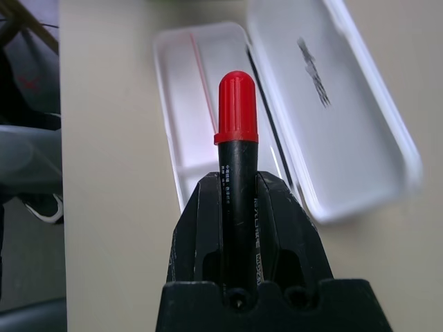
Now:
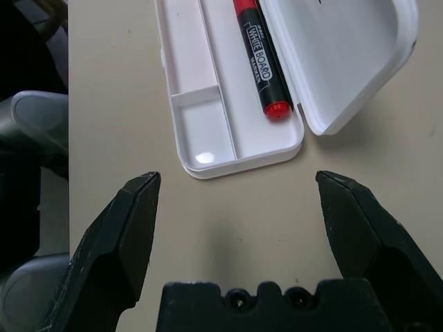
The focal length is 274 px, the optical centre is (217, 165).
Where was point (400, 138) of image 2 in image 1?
[382, 217]
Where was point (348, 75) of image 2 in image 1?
[352, 182]
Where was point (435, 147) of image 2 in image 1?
[409, 227]
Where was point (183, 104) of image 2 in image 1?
[185, 174]
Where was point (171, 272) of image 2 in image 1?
out of view
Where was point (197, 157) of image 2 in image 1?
hidden
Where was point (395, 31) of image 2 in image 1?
[402, 170]
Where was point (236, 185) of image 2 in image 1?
hidden
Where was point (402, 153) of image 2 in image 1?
[384, 231]
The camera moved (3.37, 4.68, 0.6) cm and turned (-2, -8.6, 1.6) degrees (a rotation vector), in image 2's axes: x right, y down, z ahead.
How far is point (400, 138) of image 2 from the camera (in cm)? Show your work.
In image 1: (382, 217)
Lens distortion: small
With the camera's turn undone = (382, 217) rotated by (2, 8.6, -1.6) degrees = (444, 207)
Shift in y = 207 − 138 = 69 px
Pixels from centre = 207 − 165 = 42 px
Depth = (focal length × move down − pixels from centre × move ahead) ÷ shift = (274 × 4.68 − 42 × 0.6) ÷ 69 = (1282.32 − 25.2) ÷ 69 = 1257.12 ÷ 69 = 18.2 cm
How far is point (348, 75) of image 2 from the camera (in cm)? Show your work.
In image 1: (352, 182)
Lens distortion: small
With the camera's turn undone = (352, 182) rotated by (2, 8.6, -1.6) degrees = (408, 169)
Shift in y = 169 − 75 = 94 px
Pixels from centre = 169 − 165 = 4 px
Depth = (focal length × move down − pixels from centre × move ahead) ÷ shift = (274 × 4.68 − 4 × 0.6) ÷ 94 = (1282.32 − 2.4) ÷ 94 = 1279.92 ÷ 94 = 13.6 cm
